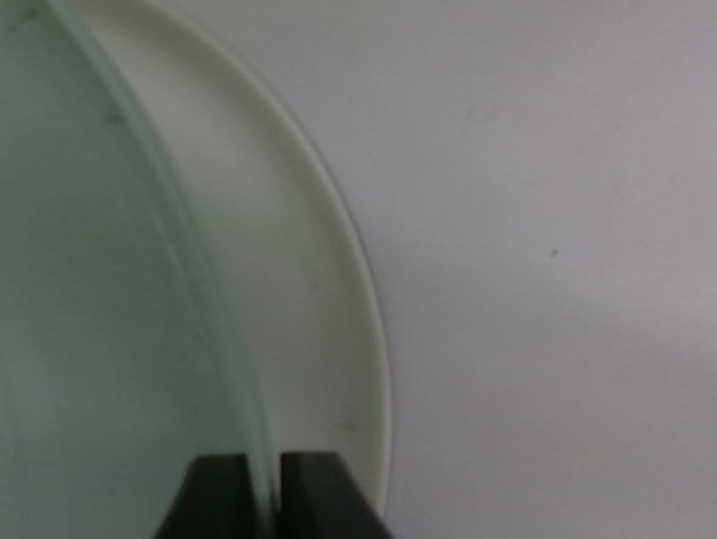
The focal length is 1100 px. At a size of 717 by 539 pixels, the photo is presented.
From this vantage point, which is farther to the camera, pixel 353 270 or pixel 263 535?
pixel 353 270

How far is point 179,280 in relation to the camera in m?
0.220

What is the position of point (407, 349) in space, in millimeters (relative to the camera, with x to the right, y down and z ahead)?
(9, 15, 214)

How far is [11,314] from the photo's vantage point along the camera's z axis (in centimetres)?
13.1

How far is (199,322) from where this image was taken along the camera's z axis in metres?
0.219

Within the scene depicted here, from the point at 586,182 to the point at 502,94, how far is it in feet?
0.074

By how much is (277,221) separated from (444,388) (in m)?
0.045

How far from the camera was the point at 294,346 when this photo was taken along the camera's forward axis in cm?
21.5

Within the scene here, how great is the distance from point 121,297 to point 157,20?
10.5 centimetres

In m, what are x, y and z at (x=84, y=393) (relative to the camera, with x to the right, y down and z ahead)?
(-0.033, 0.015, 0.132)

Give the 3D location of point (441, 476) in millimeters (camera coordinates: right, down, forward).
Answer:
(15, 39, 212)

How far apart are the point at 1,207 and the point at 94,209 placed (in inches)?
0.45

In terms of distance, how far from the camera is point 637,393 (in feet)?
0.683

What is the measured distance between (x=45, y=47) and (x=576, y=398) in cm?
12.6

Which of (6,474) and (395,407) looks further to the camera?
(395,407)

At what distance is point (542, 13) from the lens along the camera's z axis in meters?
0.212

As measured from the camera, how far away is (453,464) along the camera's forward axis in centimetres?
21.1

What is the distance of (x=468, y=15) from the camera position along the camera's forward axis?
214 mm

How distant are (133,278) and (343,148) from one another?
0.092m

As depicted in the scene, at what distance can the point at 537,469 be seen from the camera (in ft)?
0.687

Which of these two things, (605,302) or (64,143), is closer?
(64,143)
